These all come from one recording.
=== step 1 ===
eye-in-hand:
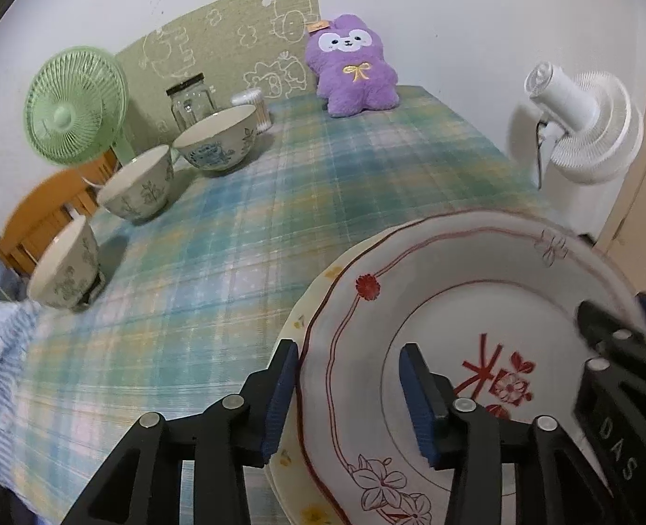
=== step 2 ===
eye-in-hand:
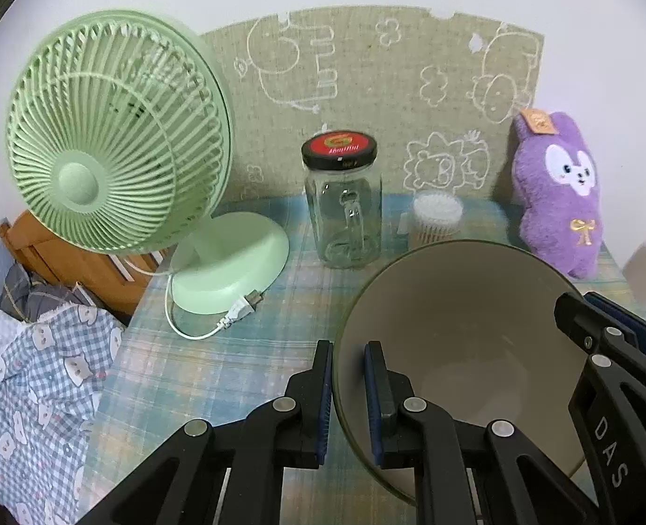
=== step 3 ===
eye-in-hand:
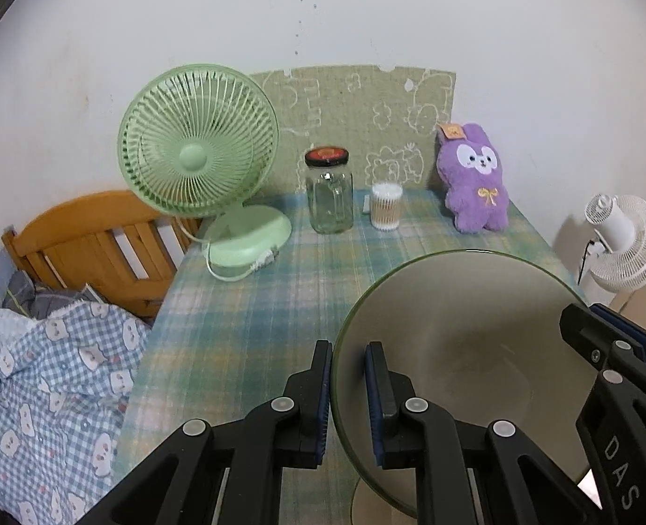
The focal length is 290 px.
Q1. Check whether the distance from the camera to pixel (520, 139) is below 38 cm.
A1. Nope

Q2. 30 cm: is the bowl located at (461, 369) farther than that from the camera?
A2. Nope

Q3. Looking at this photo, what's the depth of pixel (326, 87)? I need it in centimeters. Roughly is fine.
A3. ~46 cm

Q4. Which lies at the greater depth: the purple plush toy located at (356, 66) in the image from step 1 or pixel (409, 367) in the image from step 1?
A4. The purple plush toy located at (356, 66) in the image from step 1

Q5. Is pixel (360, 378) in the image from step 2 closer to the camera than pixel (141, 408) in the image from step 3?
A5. Yep

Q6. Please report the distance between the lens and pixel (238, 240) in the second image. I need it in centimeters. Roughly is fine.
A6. ~36 cm

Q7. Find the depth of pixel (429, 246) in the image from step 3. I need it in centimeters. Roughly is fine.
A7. ~46 cm

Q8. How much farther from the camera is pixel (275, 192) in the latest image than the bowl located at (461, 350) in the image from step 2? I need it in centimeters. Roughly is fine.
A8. 47 cm

